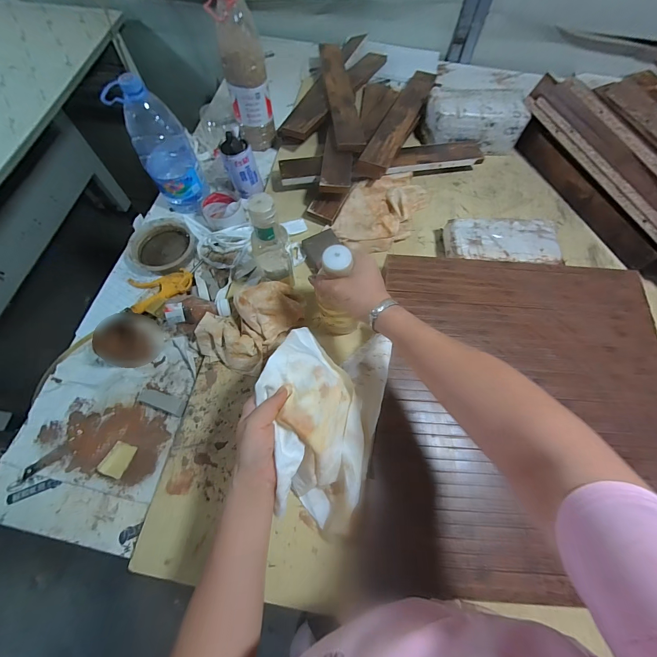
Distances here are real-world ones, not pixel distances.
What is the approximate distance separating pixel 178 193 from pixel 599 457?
2.529 feet

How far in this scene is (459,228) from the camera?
61.1 centimetres

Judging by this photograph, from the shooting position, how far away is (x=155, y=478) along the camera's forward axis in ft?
1.62

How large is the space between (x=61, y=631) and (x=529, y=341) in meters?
1.95

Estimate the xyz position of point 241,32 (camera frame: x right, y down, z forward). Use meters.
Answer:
(-0.165, -0.561, 0.582)

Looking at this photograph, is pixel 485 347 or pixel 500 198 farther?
pixel 500 198

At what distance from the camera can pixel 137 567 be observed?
43.5 centimetres

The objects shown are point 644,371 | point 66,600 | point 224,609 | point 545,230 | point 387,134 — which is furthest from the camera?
point 66,600

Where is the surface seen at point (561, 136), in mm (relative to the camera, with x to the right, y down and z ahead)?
(504, -417, 667)

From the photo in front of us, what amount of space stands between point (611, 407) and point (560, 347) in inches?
4.32

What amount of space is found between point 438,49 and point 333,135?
603 millimetres

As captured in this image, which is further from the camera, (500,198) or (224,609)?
(500,198)

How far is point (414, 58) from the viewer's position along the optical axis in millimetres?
946

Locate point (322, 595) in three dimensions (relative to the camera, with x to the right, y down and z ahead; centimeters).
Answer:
(-0.8, 37.3, 42.9)

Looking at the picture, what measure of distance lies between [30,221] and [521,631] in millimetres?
1758

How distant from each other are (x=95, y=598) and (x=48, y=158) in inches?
70.87

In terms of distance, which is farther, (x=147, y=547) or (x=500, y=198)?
(x=500, y=198)

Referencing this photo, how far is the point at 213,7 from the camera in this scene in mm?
556

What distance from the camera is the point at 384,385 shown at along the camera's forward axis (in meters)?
0.46

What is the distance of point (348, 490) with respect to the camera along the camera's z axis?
1.415ft

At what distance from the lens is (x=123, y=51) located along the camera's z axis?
106.8 cm

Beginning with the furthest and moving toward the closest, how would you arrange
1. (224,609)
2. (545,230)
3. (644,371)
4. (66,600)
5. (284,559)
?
(66,600) → (545,230) → (644,371) → (284,559) → (224,609)

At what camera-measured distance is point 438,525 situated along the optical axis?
42.5 centimetres
